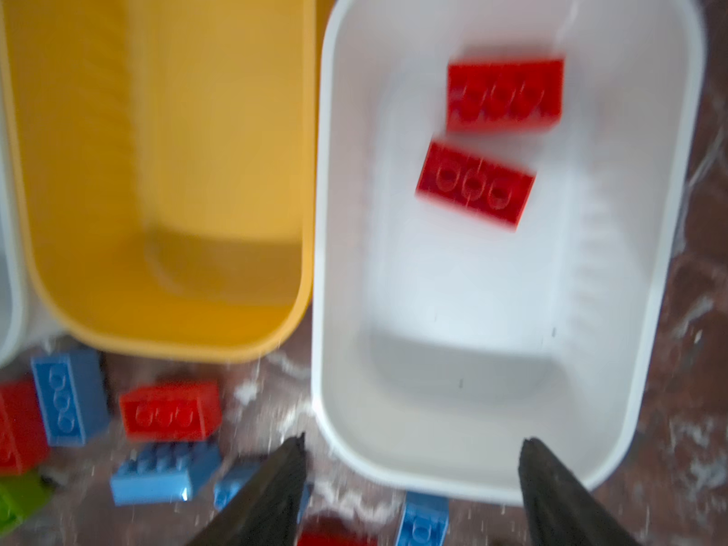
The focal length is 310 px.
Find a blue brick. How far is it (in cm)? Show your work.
Position in the image: (72, 399)
Endpoints: (63, 352), (81, 445)
Apparent span = √((81 - 63)² + (445 - 352)²) = 95 px
Actual span ≈ 7.0 cm
Distance = focal length × actual span / apparent span = 310 × 7.0 / 95 = 22.8 cm
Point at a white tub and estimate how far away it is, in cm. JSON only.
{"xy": [485, 331], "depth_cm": 21.3}
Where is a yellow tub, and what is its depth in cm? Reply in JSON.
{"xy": [160, 97], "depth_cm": 21.2}
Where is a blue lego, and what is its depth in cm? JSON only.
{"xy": [169, 471], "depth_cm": 22.4}
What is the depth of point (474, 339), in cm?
21.5
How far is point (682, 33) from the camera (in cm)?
12.7
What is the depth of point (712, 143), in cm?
18.8
